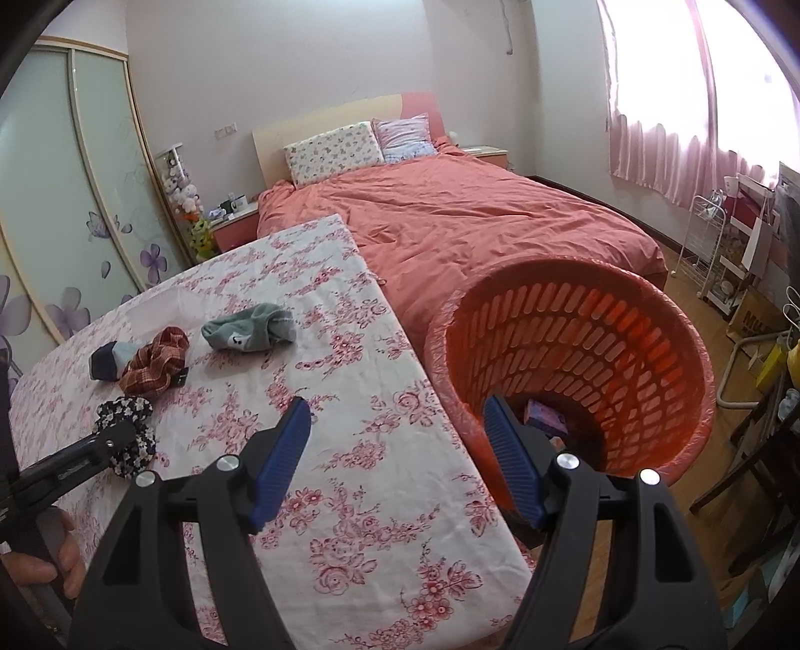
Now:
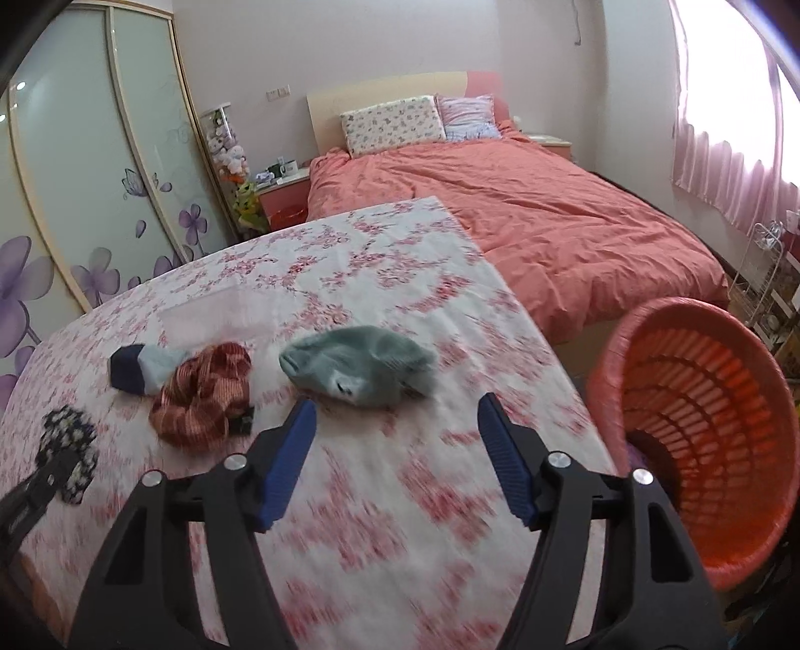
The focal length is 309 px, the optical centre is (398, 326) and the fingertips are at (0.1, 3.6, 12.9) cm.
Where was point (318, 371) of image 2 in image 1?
[222, 332]
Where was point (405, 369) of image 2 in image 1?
[268, 321]
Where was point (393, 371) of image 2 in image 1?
[263, 324]
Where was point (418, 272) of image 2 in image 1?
[306, 270]
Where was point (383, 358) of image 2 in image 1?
[258, 317]
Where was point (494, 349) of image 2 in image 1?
[343, 310]
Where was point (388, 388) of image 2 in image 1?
[262, 337]
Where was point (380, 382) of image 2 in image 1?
[257, 333]
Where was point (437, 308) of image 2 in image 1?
[311, 291]
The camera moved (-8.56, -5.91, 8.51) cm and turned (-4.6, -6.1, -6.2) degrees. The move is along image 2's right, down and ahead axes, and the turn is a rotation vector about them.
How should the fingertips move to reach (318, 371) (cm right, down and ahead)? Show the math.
Match in image 1: (222, 332)
Lens distortion: large, but it has little effect on this depth
With the camera's turn undone = (222, 332) rotated by (4.6, 6.1, 6.2) degrees = (264, 291)
Shift in y = 291 - 371 = -80 px
Pixels from centre = 291 - 326 = -35 px
Depth = (focal length · move down - pixels from centre · move ahead) / shift = (309 · (-5.91) - (-35) · 8.51) / (-80) = (-1826.19 - (-297.85)) / (-80) = -1528.34 / (-80) = 19.1 cm
Right of the camera ≈ -5.1 cm
Down from the camera ≈ 2.9 cm
Offset = (right, down, depth) - fingertips = (-5.1, 2.9, 19.1) - (0.1, 3.6, 12.9) = (-5.2, -0.7, 6.2) cm
Between the fingers? no
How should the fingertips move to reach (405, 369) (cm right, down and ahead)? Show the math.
Match in image 1: (268, 321)
Lens distortion: too large to triangulate
Depth ≈ 17.4 cm
Right of the camera = (x - centre x) · depth / focal length = (405 - 398) · 17.4 / 309 = 0.4 cm
Down from the camera = (y - centre y) · depth / focal length = (369 - 326) · 17.4 / 309 = 2.4 cm
Offset = (right, down, depth) - fingertips = (0.4, 2.4, 17.4) - (0.1, 3.6, 12.9) = (0.3, -1.2, 4.5) cm
Between the fingers? no
